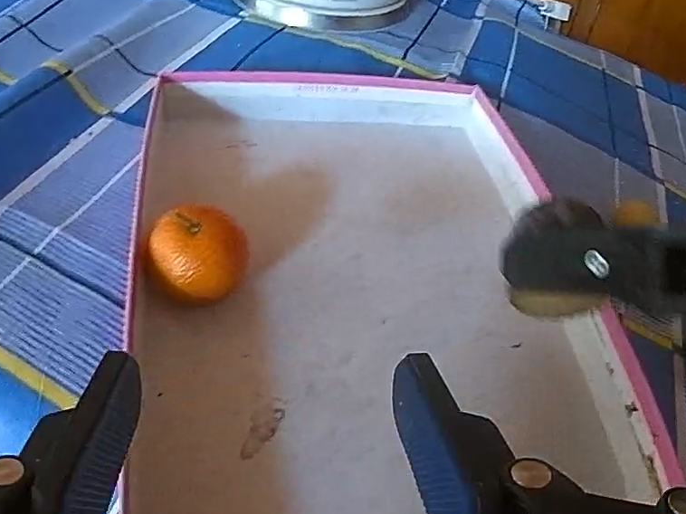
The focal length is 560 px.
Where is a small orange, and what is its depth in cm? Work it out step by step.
Position in the image: (195, 244)
Endpoints: (160, 216), (233, 289)
Span in pixels = √((233 − 160)² + (289 − 216)²) = 103 px
Physical span ≈ 3.9 cm
Depth = focal length × physical span / span in pixels = 560 × 3.9 / 103 = 21.2 cm
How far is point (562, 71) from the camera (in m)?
0.420
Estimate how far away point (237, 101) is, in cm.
30.6
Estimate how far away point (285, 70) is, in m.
0.364
